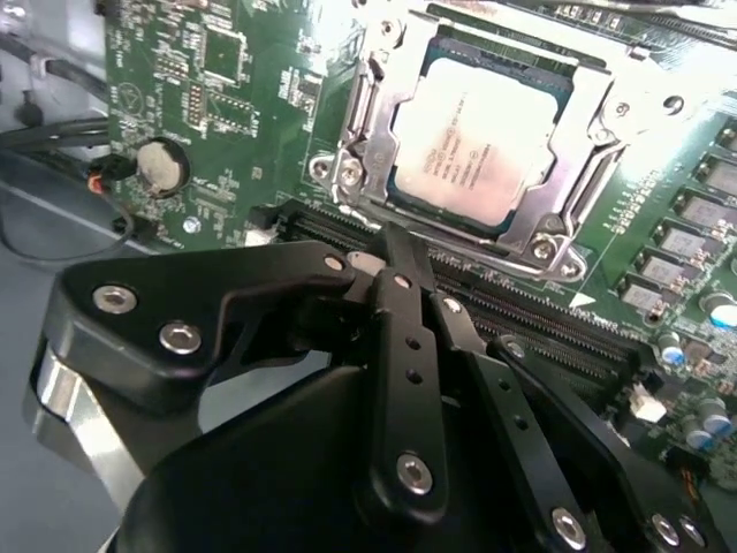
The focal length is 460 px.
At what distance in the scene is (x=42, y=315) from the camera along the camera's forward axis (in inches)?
6.52

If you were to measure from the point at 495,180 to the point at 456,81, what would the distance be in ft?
0.106

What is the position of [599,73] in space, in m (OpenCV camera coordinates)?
(0.064, -0.055, 0.123)

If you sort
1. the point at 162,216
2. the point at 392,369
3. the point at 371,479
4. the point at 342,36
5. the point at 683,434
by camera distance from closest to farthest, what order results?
the point at 371,479, the point at 392,369, the point at 342,36, the point at 683,434, the point at 162,216

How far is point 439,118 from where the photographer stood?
0.459 feet

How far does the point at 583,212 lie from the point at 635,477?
0.267 ft

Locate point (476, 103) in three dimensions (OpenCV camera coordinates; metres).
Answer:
(0.032, -0.050, 0.134)

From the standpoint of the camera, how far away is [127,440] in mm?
64

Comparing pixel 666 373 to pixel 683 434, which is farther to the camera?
pixel 683 434

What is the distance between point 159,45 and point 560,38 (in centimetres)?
13.9

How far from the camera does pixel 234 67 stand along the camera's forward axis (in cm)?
16.2

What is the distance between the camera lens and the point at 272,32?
0.499 feet

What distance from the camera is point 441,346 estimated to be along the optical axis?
110 mm

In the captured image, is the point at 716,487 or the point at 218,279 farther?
the point at 716,487

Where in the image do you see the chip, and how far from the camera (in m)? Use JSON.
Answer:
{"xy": [472, 138], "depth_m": 0.139}

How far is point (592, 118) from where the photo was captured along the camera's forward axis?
12.9 cm

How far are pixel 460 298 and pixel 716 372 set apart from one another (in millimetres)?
92

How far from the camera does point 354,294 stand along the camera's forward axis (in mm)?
114
